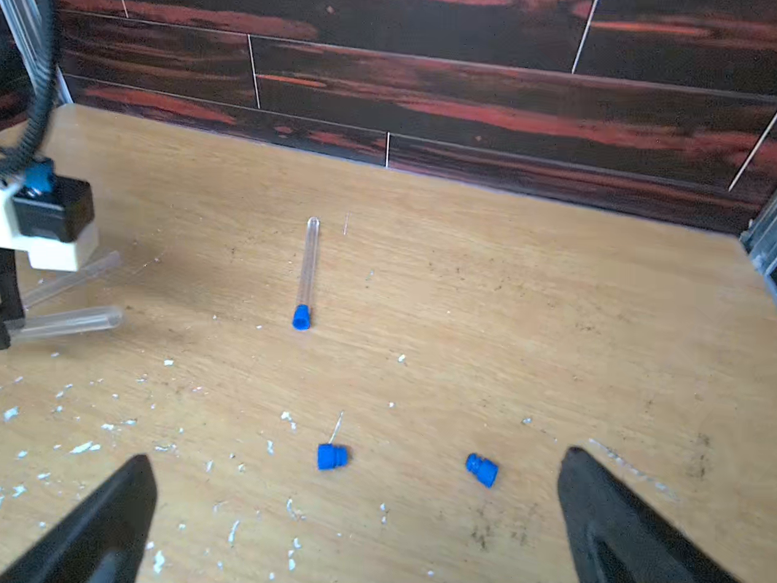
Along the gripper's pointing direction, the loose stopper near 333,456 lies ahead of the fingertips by 0.13 metres.
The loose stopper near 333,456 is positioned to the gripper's left.
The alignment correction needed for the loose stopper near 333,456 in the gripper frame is 0.01 metres to the left and 0.17 metres down.
